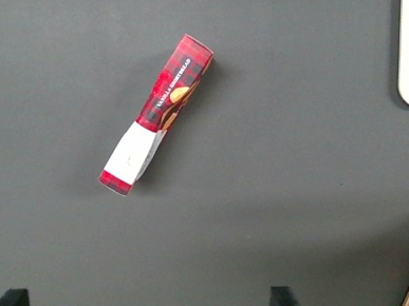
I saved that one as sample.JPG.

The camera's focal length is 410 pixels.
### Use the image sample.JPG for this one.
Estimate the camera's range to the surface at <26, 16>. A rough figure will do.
0.57 m

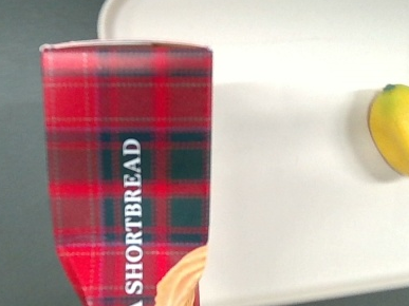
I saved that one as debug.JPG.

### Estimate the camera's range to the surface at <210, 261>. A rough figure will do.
0.34 m

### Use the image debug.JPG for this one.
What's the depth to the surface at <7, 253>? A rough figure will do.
0.31 m

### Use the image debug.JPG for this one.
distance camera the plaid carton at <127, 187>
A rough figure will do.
0.10 m

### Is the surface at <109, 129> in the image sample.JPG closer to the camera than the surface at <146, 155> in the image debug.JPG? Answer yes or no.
no

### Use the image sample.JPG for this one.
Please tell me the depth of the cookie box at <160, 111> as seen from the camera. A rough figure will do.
0.49 m

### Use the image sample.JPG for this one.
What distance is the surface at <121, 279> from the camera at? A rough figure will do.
0.63 m

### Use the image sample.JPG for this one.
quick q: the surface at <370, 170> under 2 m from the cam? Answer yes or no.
yes

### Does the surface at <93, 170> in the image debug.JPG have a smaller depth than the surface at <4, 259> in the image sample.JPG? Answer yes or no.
yes

